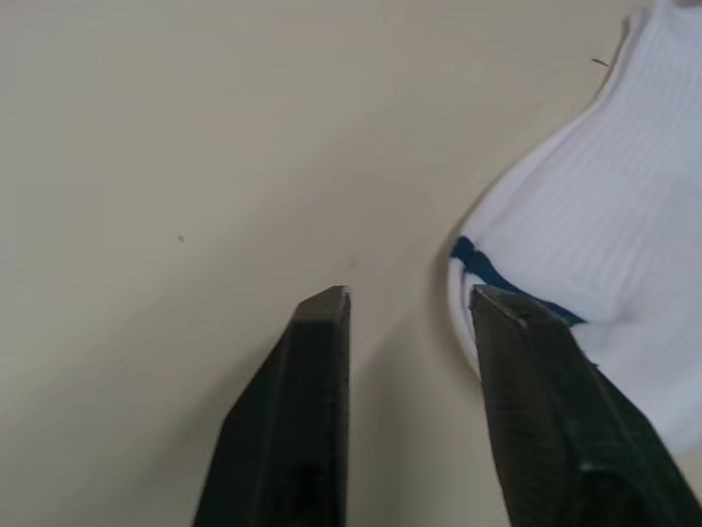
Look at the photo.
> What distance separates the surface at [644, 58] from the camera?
225 mm.
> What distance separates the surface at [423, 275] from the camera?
160 mm.
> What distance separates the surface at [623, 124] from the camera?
203 mm.
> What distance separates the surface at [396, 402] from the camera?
134 mm.
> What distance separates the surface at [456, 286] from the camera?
149 mm.
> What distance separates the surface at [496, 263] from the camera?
157 mm.
